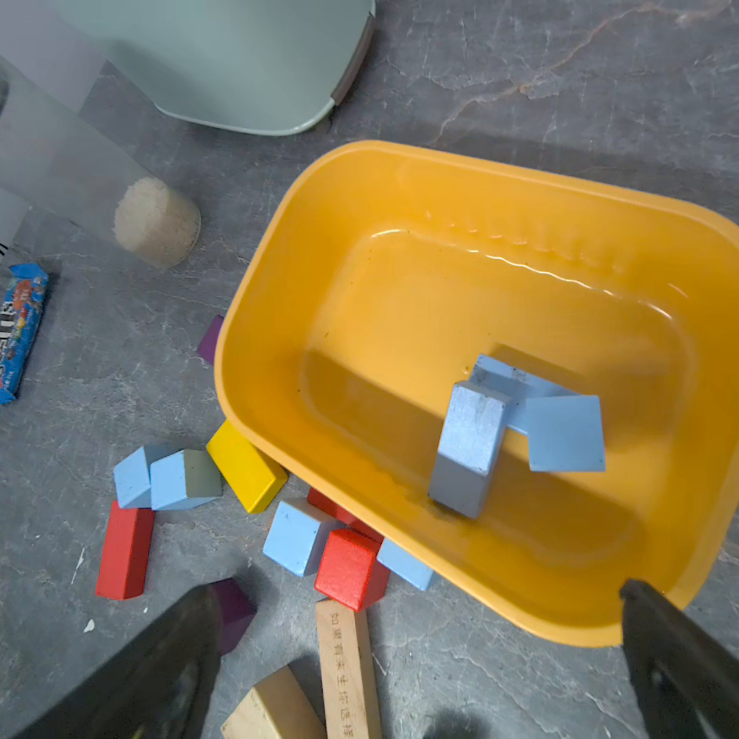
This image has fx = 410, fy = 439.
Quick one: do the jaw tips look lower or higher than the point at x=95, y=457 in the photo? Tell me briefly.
In the photo, the jaw tips appear lower than the point at x=95, y=457.

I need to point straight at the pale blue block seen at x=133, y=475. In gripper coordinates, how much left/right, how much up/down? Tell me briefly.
Shift 20 centimeters left and 10 centimeters down.

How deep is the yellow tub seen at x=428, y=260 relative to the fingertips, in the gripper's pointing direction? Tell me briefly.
It's 20 centimeters.

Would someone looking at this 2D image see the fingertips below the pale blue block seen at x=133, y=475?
Yep.

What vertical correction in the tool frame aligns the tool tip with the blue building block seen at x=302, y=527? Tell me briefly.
Go 9 centimeters down.

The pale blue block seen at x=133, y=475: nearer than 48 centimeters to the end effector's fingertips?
Yep.

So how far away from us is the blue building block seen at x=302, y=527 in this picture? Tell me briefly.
23 centimeters, roughly.

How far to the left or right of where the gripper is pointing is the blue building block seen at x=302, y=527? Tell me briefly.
7 centimeters left, roughly.

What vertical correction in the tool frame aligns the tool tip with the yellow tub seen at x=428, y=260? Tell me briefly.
3 centimeters up in the wrist view.

